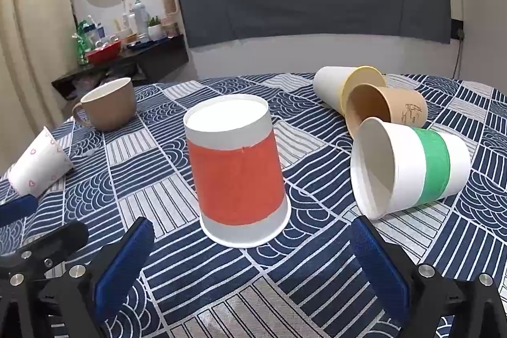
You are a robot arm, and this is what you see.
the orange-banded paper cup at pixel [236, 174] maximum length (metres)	0.109
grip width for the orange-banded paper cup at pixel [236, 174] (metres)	0.057
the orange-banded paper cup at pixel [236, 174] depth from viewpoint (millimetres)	143
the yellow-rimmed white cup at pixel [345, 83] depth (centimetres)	25.5
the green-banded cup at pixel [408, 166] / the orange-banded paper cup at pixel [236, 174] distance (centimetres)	10.7
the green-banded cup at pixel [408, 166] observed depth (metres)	0.132
